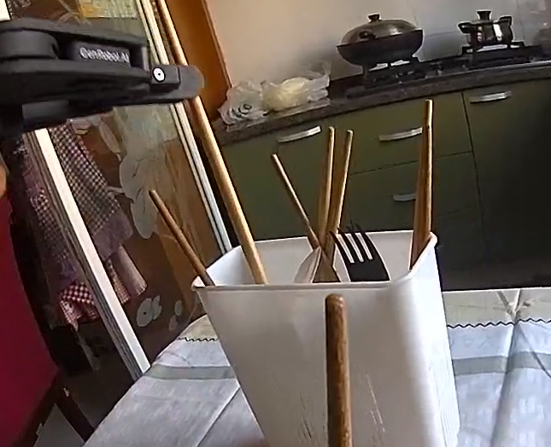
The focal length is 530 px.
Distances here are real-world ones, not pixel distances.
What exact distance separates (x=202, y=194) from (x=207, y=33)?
2.694 feet

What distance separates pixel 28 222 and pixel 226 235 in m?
0.75

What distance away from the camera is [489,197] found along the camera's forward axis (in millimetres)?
1759

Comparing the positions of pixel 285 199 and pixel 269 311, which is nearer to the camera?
pixel 269 311

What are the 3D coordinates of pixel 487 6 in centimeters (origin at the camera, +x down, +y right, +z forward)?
(-98.3, 85.5, 200.7)

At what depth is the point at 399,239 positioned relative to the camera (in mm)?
303

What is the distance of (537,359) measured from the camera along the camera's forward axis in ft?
1.24

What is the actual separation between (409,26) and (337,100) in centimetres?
40.0

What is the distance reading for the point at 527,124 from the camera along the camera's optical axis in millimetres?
1636

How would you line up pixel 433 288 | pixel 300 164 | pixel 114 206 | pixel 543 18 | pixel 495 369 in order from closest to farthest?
pixel 433 288
pixel 495 369
pixel 114 206
pixel 300 164
pixel 543 18

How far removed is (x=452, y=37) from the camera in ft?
6.82

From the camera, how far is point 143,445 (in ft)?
1.46

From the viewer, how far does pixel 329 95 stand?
1.97m

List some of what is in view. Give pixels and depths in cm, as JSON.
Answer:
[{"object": "holder", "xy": [402, 374], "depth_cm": 26.6}]

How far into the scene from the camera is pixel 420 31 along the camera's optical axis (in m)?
1.81

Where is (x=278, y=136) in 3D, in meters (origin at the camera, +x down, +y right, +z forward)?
(-0.302, 0.008, 1.798)

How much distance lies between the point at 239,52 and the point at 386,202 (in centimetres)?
98.1
